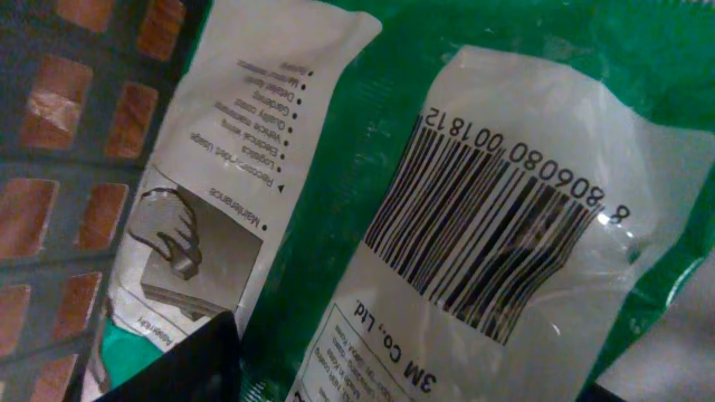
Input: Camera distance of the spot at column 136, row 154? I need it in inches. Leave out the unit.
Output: 5
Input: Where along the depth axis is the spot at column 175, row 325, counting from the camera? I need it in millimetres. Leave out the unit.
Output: 106
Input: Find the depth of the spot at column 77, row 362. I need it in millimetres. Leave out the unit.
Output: 143
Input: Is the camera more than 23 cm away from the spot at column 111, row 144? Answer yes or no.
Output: No.
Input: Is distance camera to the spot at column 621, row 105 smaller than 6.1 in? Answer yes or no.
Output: Yes.
